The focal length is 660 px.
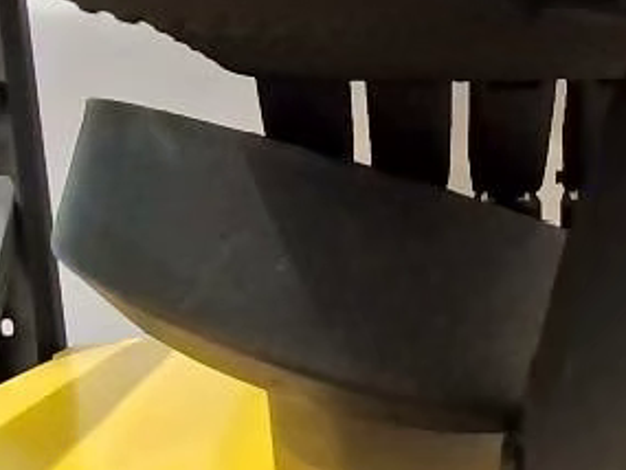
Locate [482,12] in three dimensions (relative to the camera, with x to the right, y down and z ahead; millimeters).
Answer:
(15, -20, 58)

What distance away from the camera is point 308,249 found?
3.98 inches

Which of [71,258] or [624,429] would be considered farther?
[71,258]

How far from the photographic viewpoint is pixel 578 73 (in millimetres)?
69

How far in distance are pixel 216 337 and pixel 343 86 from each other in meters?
0.048

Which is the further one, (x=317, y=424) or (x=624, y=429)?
(x=317, y=424)

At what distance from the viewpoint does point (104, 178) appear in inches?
4.54

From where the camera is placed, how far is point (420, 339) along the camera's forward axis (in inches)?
3.86

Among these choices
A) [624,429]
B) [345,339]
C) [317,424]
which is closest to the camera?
[624,429]

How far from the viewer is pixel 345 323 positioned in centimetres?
10.0

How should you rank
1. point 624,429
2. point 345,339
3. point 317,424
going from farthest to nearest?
point 317,424
point 345,339
point 624,429

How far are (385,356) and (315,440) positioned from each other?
50 mm

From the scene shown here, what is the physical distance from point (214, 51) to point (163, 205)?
33 mm

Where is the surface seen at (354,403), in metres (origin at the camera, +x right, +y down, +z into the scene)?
(0.007, 0.025, 0.103)

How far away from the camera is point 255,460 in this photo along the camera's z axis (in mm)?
164

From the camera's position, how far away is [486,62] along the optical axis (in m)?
0.072

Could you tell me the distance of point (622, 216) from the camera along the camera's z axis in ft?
0.189

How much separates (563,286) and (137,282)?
6.9 cm

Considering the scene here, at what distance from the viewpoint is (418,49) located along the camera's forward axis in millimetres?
71

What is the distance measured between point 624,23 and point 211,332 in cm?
7.4

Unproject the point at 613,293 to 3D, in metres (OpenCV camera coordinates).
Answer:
(0.029, 0.006, 0.060)

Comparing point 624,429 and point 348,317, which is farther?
point 348,317

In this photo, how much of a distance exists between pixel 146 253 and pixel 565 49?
0.073 metres
